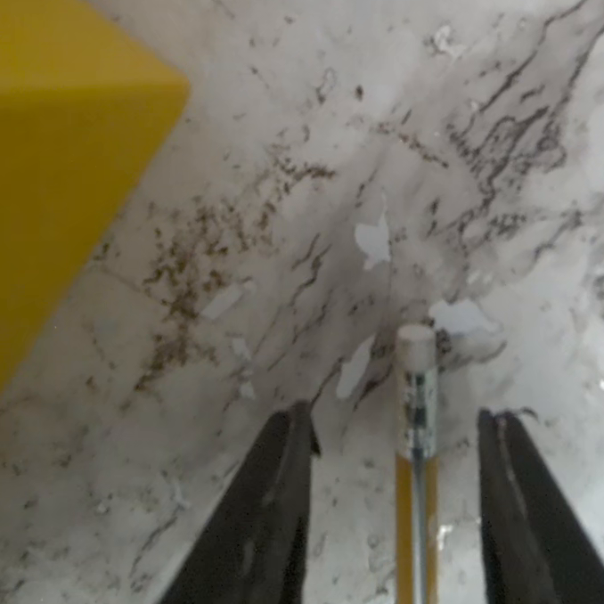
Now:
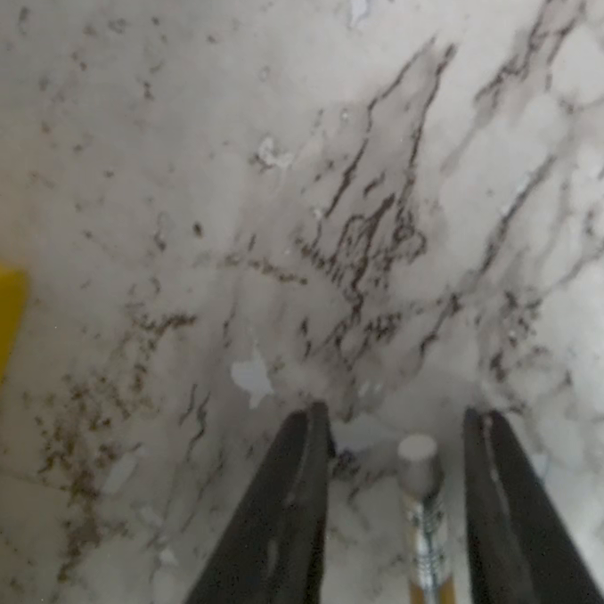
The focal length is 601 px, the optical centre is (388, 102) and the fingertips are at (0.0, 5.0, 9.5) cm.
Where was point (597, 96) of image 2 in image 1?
out of view
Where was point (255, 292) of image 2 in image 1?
[397, 163]
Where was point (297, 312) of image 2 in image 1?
[431, 191]
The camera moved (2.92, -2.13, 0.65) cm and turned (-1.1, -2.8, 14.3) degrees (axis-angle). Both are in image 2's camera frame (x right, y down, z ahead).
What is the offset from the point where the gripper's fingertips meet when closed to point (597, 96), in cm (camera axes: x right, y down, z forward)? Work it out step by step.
Same point in image 1: out of view, so can't triangulate
Depth by eye ≈ 8.7 cm
Right of the camera = (x − centre x) × depth ÷ focal length = (597 − 388) × 8.7 ÷ 601 = 3.0 cm
Down from the camera = (y − centre y) × depth ÷ focal length = (96 − 102) × 8.7 ÷ 601 = -0.1 cm
Offset = (right, down, depth) − fingertips = (3.0, -0.1, 8.7) − (0.0, 5.0, 9.5) = (3.0, -5.1, -0.8) cm
Between the fingers? no
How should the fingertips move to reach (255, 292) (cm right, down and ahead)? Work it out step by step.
Same point in image 1: (397, 163)
Lens distortion: small
With the camera's turn undone = (397, 163) rotated by (1.1, 2.8, -14.3) degrees = (439, 144)
Parallax in x = 439 − 255 = 184 px
Pixels from centre = 439 − 388 = 51 px
Depth = (focal length × move right − pixels from centre × move ahead) ÷ parallax = (601 × 2.92 − 51 × 0.65) ÷ 184 = (1754.92 − 33.15) ÷ 184 = 1721.77 ÷ 184 = 9.4 cm
Right of the camera ≈ -2.1 cm
Down from the camera ≈ 2.8 cm
Offset = (right, down, depth) − fingertips = (-2.1, 2.8, 9.4) − (0.0, 5.0, 9.5) = (-2.1, -2.2, -0.1) cm
Between the fingers? no
